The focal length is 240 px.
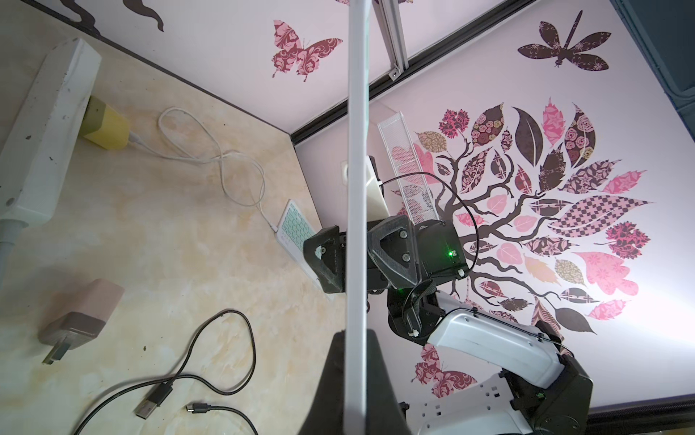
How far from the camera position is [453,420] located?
41.2 centimetres

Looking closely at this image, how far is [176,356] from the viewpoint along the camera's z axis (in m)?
0.289

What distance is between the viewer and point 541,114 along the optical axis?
26.48 inches

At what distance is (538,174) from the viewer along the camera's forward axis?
2.218 feet

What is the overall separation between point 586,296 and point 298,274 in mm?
754

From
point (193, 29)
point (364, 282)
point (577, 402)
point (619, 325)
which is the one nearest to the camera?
point (364, 282)

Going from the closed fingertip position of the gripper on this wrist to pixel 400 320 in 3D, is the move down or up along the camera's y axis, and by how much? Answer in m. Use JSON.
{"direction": "down", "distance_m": 0.086}

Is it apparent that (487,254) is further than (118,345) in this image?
Yes

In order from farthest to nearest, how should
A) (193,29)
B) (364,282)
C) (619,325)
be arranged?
(619,325), (193,29), (364,282)

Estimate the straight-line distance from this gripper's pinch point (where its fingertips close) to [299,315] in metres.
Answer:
0.479

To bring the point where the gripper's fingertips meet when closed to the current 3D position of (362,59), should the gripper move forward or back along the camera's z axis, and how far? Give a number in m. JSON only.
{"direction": "back", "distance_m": 0.033}

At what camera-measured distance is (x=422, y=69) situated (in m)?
0.774

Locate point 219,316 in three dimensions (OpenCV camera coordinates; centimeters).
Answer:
(-19.1, 14.8, 35.6)

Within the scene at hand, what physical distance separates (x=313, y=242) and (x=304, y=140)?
726 mm

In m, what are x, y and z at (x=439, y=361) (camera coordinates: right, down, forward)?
(0.277, 0.444, 0.755)

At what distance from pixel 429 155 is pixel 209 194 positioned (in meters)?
0.622

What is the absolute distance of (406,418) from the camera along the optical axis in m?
0.467

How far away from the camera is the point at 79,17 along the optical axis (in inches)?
13.69

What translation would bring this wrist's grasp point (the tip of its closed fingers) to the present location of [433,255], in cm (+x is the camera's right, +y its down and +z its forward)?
(10.7, 0.5, 21.5)

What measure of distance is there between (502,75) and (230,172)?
2.539ft

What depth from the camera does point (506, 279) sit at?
0.703m

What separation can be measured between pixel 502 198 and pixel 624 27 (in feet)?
1.594

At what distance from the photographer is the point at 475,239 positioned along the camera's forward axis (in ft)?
2.391

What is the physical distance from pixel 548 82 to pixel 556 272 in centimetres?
48.7

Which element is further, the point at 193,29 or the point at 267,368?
the point at 193,29

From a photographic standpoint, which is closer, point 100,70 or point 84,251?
point 84,251

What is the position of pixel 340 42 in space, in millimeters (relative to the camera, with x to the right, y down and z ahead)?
(-25, -387, 605)
